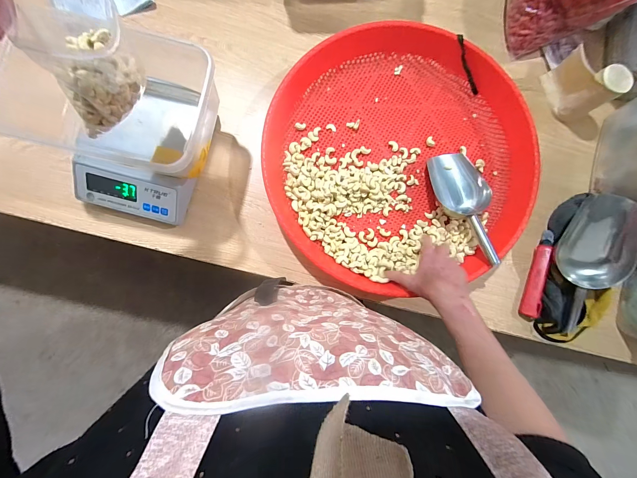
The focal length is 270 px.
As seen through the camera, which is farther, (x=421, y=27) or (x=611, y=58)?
(x=611, y=58)

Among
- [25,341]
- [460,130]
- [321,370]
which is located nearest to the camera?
[321,370]

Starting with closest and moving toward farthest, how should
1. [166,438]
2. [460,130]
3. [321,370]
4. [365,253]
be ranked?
[166,438] → [321,370] → [365,253] → [460,130]

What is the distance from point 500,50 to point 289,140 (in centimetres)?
50.1

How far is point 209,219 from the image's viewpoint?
1.737ft

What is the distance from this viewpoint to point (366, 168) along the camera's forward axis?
0.545 metres

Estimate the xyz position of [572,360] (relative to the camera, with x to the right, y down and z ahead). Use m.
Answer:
(1.149, 0.552, 1.244)

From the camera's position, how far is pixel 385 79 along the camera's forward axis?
57.1cm

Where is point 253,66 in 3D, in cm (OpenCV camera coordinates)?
(-13.3, -35.0, 55.8)

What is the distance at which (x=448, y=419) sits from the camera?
0.565ft

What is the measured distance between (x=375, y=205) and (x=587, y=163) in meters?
0.476

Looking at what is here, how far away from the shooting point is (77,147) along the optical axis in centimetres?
45.5

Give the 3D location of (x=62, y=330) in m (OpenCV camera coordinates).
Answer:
(-1.092, 0.387, 1.170)

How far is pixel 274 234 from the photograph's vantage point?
535mm

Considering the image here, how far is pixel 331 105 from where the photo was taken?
0.558 meters

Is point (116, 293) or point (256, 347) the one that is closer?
point (256, 347)

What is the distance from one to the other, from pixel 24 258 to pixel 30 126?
1044 millimetres

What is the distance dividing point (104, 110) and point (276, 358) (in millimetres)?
339

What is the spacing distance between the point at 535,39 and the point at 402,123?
321mm

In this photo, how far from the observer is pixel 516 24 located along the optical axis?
0.570 metres

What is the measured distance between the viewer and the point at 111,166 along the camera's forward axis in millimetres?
469

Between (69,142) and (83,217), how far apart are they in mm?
136

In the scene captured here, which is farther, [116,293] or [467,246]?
[116,293]
